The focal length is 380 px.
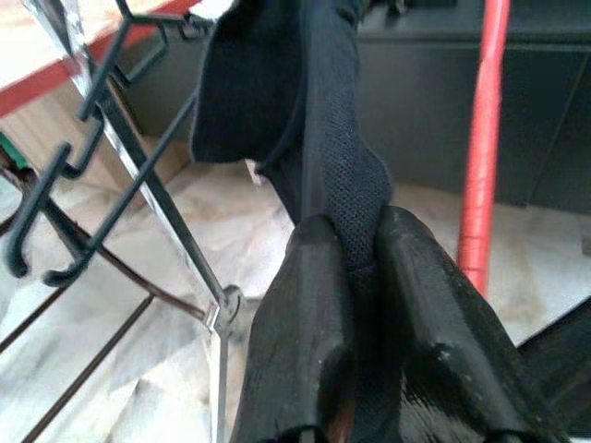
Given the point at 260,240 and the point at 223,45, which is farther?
the point at 260,240

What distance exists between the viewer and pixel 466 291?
0.200 feet

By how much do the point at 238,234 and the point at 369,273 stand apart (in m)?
1.06

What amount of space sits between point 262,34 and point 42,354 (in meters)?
1.10

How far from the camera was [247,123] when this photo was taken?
0.16m

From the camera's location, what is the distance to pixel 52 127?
3.541 feet

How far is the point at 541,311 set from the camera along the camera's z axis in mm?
798

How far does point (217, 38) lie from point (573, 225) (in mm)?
1060

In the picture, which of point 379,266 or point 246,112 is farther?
point 246,112

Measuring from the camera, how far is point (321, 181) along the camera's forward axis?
0.278ft

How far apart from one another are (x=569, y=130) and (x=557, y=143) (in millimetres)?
28

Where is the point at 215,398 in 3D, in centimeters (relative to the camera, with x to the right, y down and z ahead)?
(-13.6, 31.7, 63.3)

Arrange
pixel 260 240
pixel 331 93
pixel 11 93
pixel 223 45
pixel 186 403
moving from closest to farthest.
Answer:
pixel 331 93 → pixel 223 45 → pixel 11 93 → pixel 186 403 → pixel 260 240

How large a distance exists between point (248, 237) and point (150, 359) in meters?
0.41

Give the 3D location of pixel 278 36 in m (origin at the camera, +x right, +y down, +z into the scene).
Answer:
(-0.007, -0.072, 0.150)

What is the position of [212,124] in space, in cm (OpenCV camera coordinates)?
(-3.6, -3.9, 16.1)

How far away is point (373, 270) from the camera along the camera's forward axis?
3.02 inches

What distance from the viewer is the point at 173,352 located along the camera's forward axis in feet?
2.90

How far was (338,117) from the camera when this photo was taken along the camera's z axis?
89 millimetres

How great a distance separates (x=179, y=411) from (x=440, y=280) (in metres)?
0.88

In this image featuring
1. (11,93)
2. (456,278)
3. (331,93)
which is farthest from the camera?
(11,93)

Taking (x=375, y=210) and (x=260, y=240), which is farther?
(x=260, y=240)

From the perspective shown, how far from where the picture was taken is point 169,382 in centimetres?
83.4
